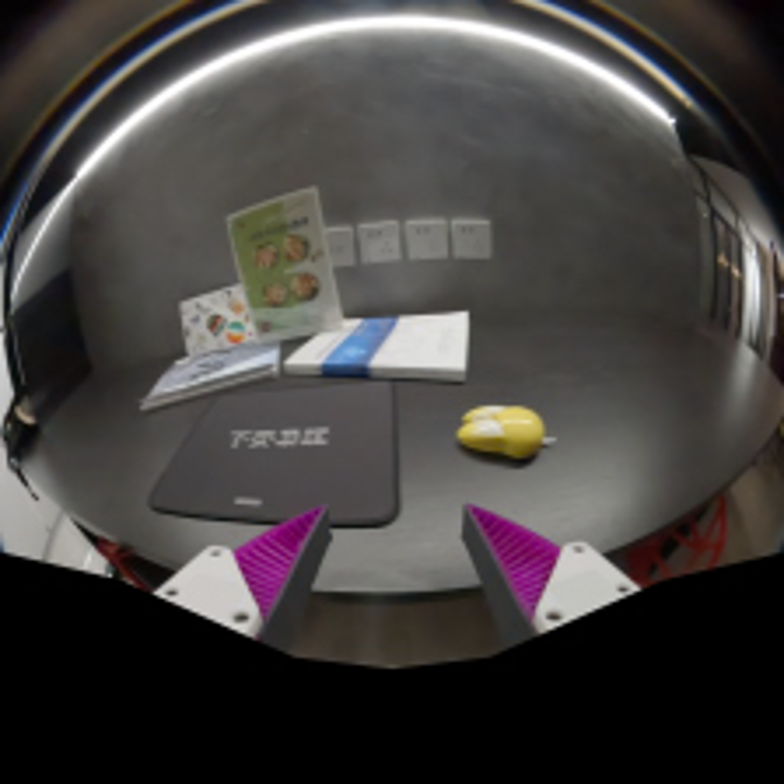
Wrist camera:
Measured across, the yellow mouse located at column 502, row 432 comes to 5 cm.
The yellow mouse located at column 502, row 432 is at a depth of 29 cm.
